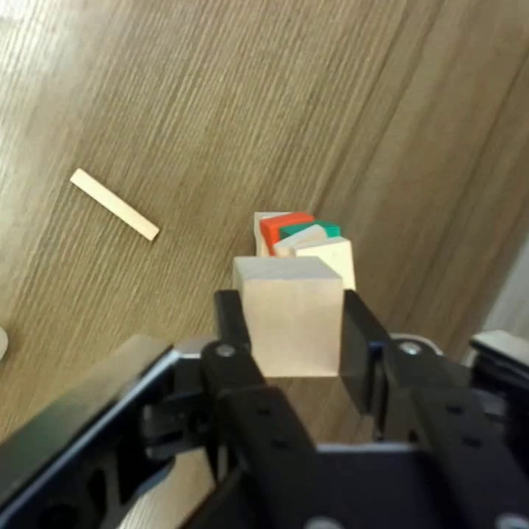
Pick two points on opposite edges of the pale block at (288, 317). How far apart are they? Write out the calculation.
Actual size ~ 3.8 cm
Opposite edges: (288, 258), (288, 376)
Apparent size = 376 - 258 = 118 px
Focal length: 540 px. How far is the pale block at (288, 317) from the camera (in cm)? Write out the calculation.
Depth = focal length * actual size / apparent size = 540 * 3.8 / 118 = 17.4 cm
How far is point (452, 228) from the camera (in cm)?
41.8
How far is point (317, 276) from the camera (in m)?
0.163
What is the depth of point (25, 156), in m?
0.370
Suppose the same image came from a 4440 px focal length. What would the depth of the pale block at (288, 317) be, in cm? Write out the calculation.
Depth = focal length * actual size / apparent size = 4440 * 3.8 / 118 = 143.0 cm
